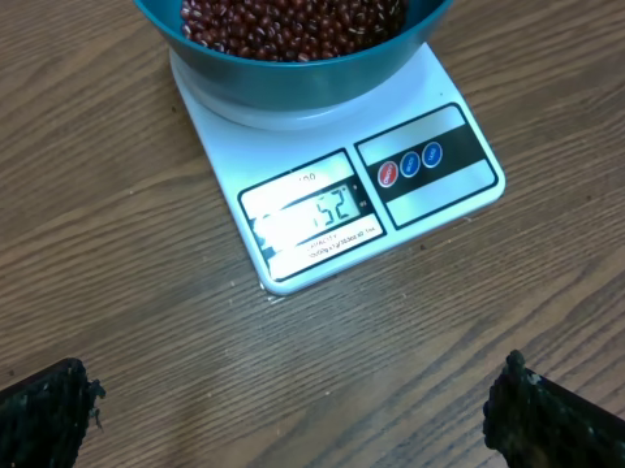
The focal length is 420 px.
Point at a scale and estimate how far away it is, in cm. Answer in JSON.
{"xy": [347, 176], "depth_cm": 24.0}
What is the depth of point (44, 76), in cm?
28.8
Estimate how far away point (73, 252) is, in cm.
25.1
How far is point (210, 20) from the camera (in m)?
0.23
